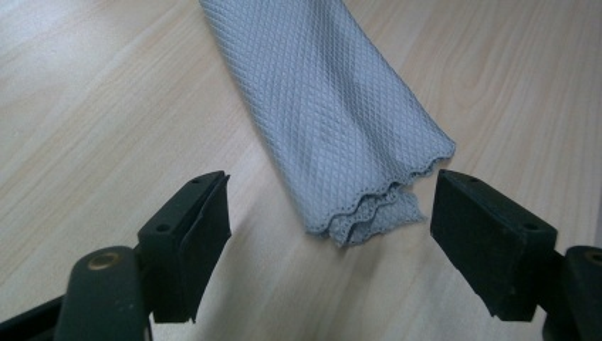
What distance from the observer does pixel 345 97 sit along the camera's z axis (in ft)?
0.467

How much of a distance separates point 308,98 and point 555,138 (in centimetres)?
12.7

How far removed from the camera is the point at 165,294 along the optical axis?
65mm

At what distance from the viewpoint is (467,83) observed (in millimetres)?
164

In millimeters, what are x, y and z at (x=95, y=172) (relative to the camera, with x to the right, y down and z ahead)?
(-85, 1, 126)

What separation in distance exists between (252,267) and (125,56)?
4.73 inches

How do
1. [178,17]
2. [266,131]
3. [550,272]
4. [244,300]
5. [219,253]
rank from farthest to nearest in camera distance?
[178,17] → [266,131] → [244,300] → [219,253] → [550,272]

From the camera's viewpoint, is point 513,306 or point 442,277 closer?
point 513,306

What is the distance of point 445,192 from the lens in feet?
0.294

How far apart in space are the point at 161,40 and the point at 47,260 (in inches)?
4.38

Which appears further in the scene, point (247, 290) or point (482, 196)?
point (247, 290)

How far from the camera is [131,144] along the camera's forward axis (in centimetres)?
13.3

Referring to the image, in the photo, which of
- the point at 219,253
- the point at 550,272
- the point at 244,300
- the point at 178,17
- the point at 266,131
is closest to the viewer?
the point at 550,272

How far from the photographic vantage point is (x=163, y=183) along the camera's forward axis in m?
0.127

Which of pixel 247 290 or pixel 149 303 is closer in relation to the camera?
pixel 149 303

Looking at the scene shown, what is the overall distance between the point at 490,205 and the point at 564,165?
11.0cm

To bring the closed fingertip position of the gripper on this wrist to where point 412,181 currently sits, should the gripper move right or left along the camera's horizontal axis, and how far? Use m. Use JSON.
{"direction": "right", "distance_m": 0.039}

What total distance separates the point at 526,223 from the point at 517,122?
0.376 ft

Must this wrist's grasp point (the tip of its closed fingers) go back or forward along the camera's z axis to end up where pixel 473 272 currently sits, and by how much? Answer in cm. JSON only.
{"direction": "back", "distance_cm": 3.4}

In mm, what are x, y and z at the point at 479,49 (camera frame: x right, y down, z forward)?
(102, -70, 175)

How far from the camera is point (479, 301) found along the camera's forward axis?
120mm

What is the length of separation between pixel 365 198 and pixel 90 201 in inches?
4.32

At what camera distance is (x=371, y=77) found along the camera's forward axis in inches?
5.80

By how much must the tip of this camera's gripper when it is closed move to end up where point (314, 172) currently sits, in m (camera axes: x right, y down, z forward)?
(-0.004, -0.007, 0.013)

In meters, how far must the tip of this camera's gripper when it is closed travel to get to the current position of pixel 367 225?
0.025

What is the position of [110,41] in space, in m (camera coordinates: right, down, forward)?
(-0.096, -0.065, 0.154)

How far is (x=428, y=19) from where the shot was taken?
181 millimetres
